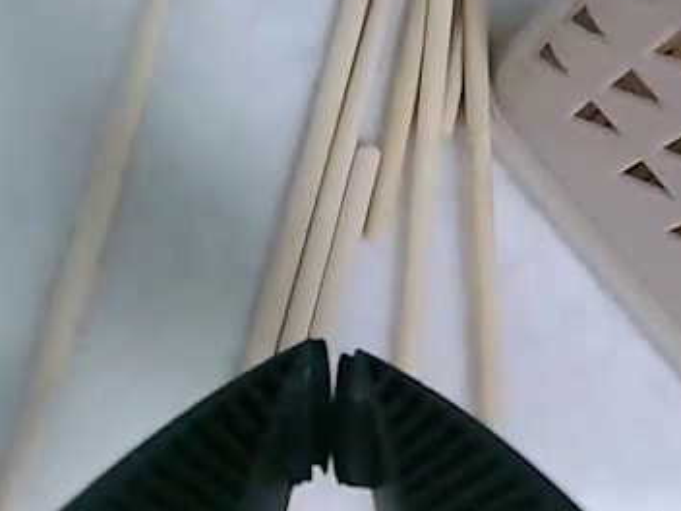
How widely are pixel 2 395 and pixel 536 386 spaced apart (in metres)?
0.12

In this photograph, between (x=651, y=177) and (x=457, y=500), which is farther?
(x=651, y=177)

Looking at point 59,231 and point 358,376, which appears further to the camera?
point 59,231

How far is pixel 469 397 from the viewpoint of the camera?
19.8cm

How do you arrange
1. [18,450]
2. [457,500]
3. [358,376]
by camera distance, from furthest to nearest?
[18,450], [358,376], [457,500]

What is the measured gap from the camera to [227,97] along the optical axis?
20.4 centimetres

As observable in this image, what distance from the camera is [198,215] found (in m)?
0.20

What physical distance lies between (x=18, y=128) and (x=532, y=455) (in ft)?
0.44

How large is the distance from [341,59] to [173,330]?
0.249 feet

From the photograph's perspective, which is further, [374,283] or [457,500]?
[374,283]

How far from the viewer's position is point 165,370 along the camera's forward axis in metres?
0.18

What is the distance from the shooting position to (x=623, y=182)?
0.609ft

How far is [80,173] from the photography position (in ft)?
0.63

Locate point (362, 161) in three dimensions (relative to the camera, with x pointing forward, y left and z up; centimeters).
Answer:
(20.5, -0.5, 2.2)

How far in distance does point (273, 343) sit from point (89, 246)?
0.145ft

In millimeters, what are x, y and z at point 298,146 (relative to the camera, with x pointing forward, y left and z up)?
(204, 10, 25)

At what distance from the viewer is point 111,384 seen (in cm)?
18.2

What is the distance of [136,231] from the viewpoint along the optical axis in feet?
0.63

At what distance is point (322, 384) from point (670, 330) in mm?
109

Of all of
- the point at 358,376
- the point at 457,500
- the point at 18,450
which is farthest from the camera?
the point at 18,450

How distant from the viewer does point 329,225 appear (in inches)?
7.85

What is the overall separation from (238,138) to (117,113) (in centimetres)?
2.7

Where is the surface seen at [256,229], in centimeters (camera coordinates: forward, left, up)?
(19.7, 1.9, 0.6)
